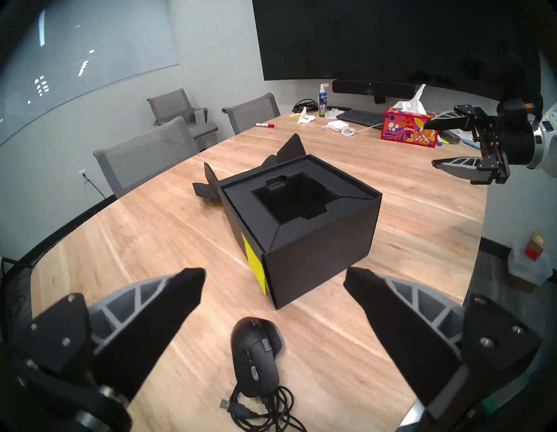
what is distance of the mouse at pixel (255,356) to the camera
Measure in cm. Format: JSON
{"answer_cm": 27.0}
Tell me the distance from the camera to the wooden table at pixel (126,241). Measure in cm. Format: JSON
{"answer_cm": 56.0}
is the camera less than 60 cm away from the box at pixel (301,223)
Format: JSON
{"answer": true}
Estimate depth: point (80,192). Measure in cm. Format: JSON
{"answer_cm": 192.7}
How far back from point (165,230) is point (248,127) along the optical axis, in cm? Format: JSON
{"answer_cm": 71.3}
